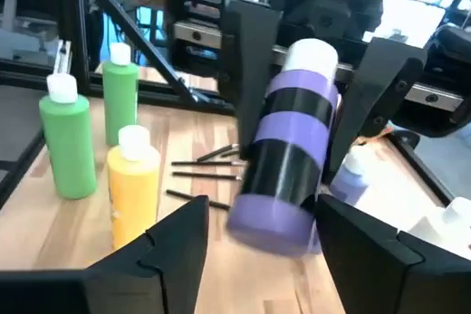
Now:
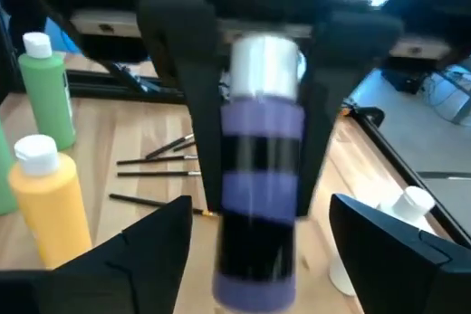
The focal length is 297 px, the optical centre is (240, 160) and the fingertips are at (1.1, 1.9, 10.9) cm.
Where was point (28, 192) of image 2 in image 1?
[123, 173]
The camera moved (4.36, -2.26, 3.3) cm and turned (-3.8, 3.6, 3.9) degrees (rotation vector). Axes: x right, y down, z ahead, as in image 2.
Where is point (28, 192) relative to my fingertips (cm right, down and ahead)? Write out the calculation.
Same point in image 1: (123, 173)
Lens distortion: small
With the camera's turn undone = (123, 173) rotated by (3.8, -3.6, -3.9) degrees = (102, 162)
Disparity in x = 102 - 28 = 74 px
Pixels from centre = 102 - 240 = -138 px
Depth = (focal length * move right - pixels from centre * move ahead) / disparity = (297 * 4.36 - (-138) * 3.3) / 74 = (1294.92 - (-455.4)) / 74 = 1750.32 / 74 = 23.7 cm
Right of the camera ~ -17.1 cm
Down from the camera ~ 2.6 cm
Offset = (right, down, depth) - fingertips = (-17.1, 2.6, 23.7) - (1.1, 1.9, 10.9) = (-18.2, 0.7, 12.8) cm
Between the fingers? no
